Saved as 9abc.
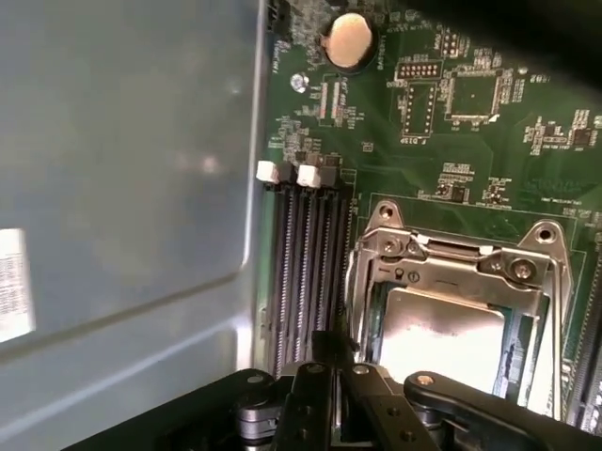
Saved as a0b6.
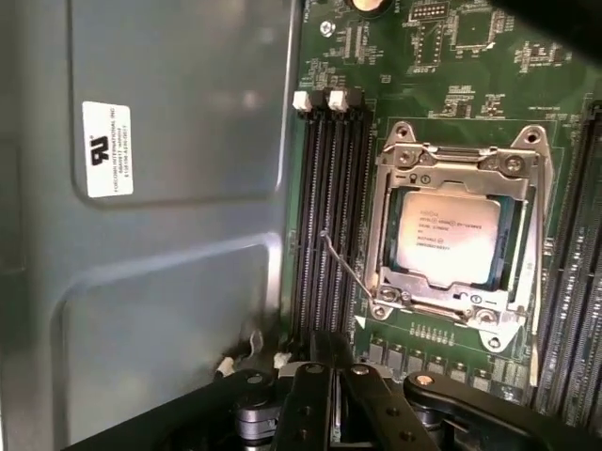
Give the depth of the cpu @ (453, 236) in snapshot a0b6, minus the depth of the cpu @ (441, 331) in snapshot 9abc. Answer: 1.2 inches.
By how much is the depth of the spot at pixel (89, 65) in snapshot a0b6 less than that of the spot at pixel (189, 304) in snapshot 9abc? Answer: 1.7 inches.
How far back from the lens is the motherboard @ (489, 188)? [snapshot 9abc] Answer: 5.2 inches.
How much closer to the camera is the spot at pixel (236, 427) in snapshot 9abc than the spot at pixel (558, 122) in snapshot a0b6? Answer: 1.9 inches.
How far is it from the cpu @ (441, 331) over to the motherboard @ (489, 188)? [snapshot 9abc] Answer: 2.2 inches.
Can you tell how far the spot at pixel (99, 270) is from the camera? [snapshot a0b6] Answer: 5.0 inches.
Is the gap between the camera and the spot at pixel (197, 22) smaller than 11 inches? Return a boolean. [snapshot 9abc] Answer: True
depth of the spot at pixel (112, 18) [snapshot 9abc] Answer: 4.2 inches.
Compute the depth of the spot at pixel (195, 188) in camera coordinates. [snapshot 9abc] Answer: 5.8 inches.
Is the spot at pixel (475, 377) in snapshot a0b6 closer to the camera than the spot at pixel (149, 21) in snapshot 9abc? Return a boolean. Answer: False
